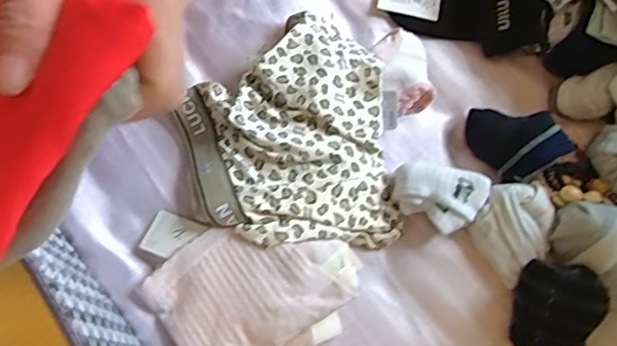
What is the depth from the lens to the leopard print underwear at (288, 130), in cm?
45.5
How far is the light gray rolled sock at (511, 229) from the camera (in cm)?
44.3
